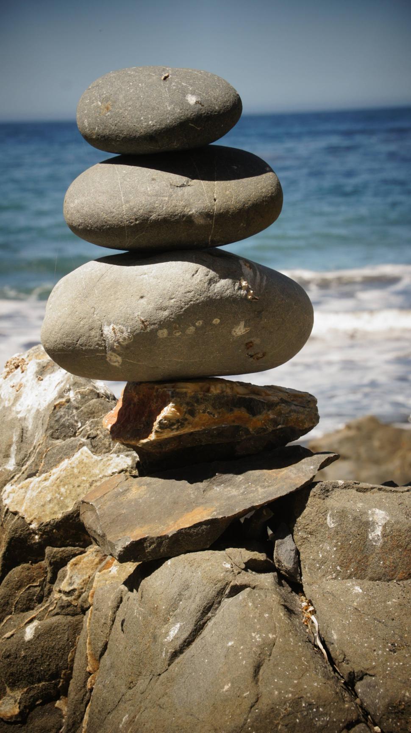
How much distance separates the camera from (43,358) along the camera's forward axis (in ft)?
15.6

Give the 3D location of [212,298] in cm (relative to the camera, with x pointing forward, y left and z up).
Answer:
(324, -4, 33)

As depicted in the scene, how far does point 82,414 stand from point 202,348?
1332 mm

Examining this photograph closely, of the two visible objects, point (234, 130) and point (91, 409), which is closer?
point (91, 409)

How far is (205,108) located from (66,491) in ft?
7.59

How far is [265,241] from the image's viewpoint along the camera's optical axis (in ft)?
53.9

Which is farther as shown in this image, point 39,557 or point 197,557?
point 39,557

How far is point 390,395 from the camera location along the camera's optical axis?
788 cm

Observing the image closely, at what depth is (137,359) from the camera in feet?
11.0

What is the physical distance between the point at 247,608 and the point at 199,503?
594 millimetres

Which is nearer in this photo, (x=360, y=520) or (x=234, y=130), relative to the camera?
(x=360, y=520)

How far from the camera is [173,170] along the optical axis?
3.33m

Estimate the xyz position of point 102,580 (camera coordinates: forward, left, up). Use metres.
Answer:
(3.64, 0.57, -1.18)

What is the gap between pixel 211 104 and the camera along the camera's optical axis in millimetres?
3232

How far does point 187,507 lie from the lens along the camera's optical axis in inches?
132

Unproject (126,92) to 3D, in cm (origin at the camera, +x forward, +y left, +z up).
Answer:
(324, 39, 134)

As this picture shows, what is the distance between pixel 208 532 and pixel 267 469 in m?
0.51

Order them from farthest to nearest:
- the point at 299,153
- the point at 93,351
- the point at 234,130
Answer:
the point at 234,130 > the point at 299,153 > the point at 93,351

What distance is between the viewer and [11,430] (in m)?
4.48

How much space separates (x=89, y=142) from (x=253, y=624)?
8.34 feet

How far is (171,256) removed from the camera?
336 centimetres

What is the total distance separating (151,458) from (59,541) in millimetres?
775

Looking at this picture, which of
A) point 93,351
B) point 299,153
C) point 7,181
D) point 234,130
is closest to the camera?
point 93,351
